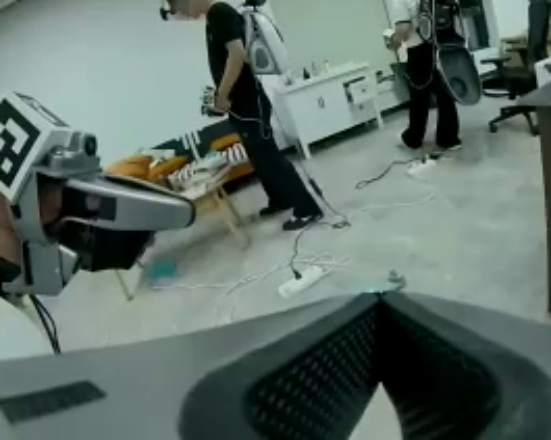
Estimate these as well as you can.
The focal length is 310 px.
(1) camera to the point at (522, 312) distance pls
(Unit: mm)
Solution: The camera is 853 mm from the point at (522, 312).
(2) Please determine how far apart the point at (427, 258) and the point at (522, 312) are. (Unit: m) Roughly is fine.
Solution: Approximately 0.51 m.
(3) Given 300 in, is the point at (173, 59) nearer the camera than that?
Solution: yes
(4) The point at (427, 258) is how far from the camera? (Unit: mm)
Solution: That's 1314 mm.
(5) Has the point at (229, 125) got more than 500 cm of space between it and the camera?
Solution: no
